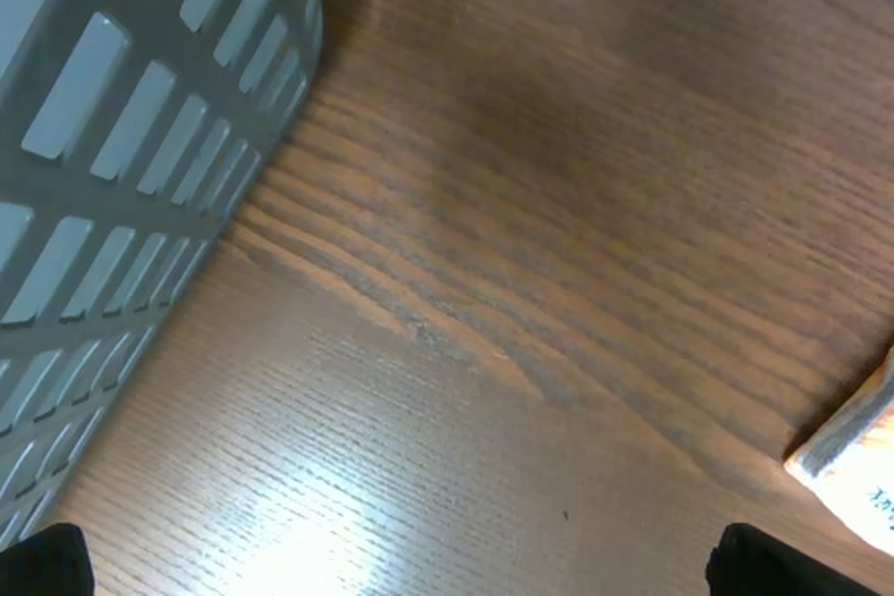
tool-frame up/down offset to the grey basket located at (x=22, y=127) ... 57 mm up.
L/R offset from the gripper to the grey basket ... 59 mm to the left.
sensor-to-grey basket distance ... 103 mm.
